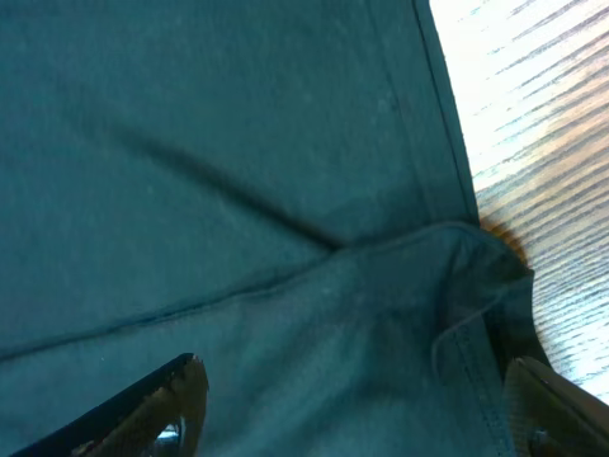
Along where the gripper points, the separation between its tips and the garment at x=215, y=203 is 13.1 cm.
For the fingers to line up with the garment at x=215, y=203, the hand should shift 7.5 cm to the left.
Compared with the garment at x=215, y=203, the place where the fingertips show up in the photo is lower.
